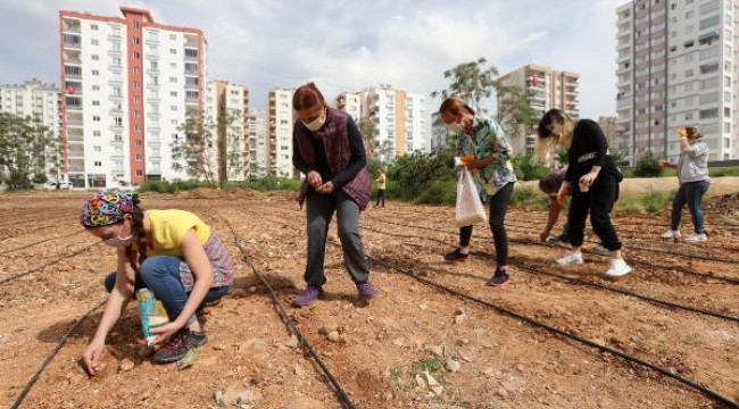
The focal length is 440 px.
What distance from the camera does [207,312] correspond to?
113 inches

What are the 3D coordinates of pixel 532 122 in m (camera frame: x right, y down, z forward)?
(6.85, -3.46, 18.61)

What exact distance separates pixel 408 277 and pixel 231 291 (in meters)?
1.45

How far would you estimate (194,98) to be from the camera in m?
58.7

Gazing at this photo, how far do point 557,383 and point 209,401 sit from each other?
151cm

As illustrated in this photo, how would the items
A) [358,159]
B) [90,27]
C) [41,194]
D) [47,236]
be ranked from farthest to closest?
[90,27] → [41,194] → [47,236] → [358,159]

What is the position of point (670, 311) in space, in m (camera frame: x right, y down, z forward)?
(1.87, 0.67, 2.76)

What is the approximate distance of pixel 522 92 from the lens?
62.5ft

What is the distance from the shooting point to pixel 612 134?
67.2 meters

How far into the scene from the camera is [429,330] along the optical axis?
2562 mm

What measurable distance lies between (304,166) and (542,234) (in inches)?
140

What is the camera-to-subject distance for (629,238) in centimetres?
574

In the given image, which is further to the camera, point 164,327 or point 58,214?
point 58,214

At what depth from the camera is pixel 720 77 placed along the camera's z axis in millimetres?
52438

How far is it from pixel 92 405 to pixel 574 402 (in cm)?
201

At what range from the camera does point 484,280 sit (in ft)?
12.0

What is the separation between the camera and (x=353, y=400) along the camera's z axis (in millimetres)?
1879

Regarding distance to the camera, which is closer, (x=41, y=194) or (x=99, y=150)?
(x=41, y=194)

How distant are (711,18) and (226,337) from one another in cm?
6990

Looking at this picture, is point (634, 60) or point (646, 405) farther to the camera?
point (634, 60)

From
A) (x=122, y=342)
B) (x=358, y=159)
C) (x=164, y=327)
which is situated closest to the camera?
(x=164, y=327)

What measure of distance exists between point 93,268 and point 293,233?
9.70 ft

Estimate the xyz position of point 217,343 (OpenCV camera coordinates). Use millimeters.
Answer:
(-821, 754, 2400)
